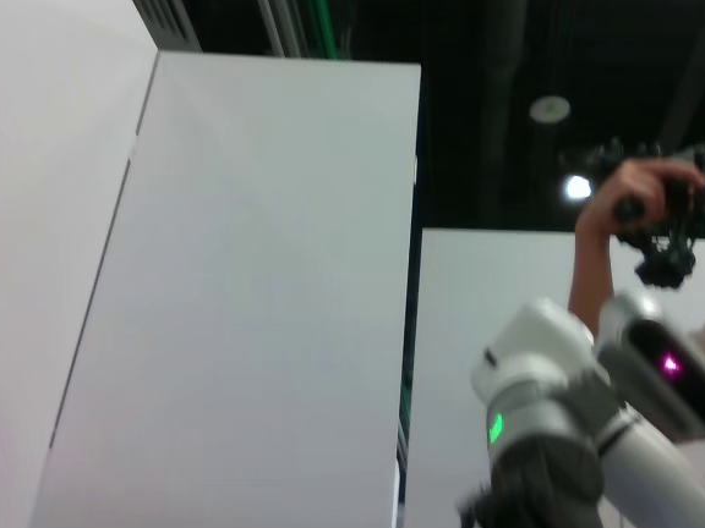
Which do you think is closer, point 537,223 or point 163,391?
point 163,391

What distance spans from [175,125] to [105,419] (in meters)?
0.407

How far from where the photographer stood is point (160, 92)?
1051mm

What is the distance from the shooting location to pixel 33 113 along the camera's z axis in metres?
0.792

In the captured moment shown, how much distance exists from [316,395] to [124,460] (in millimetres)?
234

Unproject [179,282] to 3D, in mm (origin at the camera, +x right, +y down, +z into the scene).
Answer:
(-221, 24, 952)

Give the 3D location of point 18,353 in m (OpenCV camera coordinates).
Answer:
(-0.350, 0.094, 0.789)

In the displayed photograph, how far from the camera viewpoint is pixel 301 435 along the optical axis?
88.9 centimetres

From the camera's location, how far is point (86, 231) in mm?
907

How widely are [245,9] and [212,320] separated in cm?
207.1

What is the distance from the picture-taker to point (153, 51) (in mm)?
1068

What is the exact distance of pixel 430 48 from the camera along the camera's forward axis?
124.81 inches

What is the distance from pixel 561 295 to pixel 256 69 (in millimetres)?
805

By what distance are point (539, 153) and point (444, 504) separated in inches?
113.00

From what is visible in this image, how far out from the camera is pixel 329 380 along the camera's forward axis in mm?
913

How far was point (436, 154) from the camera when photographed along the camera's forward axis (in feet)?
12.914

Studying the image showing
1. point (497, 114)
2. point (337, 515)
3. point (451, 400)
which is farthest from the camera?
point (497, 114)

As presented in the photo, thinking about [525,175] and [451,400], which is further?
[525,175]

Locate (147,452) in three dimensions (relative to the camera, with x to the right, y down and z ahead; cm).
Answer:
(-23.9, 22.1, 87.8)

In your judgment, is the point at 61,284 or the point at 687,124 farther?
the point at 687,124

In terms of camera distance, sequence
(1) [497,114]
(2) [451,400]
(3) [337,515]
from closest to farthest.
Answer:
(3) [337,515] < (2) [451,400] < (1) [497,114]

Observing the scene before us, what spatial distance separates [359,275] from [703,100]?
10.610 ft

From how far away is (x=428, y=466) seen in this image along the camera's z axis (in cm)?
140.2
